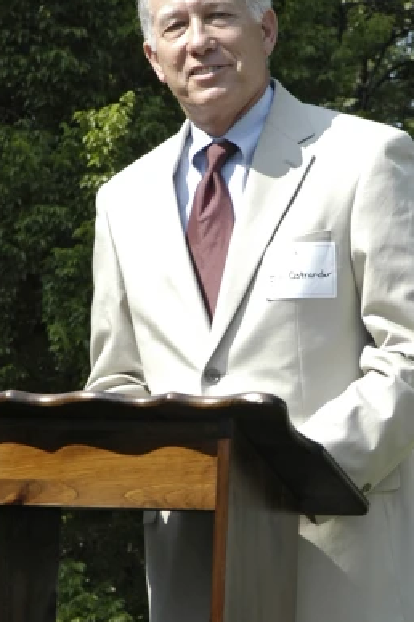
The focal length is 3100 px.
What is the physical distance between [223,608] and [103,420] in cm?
38

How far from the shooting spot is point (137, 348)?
5030 millimetres

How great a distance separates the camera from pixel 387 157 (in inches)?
185

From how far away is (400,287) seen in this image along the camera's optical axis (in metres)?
4.51

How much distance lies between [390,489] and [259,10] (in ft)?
2.59

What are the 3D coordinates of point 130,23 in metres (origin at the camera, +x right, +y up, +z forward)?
(-0.74, 2.78, 30.06)

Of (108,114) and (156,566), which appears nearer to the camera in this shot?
(156,566)

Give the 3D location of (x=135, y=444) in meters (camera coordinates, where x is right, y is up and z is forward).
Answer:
(-0.09, -0.17, 3.96)

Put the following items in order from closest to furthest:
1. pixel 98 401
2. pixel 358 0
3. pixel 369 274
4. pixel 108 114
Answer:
pixel 98 401 → pixel 369 274 → pixel 108 114 → pixel 358 0

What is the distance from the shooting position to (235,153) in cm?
490

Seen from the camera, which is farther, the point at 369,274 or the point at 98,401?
the point at 369,274

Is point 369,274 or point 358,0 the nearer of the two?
point 369,274

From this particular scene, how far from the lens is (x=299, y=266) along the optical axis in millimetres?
4600

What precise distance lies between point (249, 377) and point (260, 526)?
58 cm

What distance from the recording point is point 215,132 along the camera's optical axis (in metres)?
4.94

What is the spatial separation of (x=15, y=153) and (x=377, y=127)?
24.0 m

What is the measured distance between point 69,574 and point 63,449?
993 inches

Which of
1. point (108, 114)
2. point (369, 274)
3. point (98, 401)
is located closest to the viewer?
point (98, 401)

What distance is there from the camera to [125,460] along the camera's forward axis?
13.0ft

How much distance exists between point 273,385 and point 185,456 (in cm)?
70

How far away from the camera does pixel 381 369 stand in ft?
14.4

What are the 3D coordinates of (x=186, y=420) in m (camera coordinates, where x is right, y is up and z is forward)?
(-0.03, -0.14, 3.89)

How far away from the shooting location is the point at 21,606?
437 cm
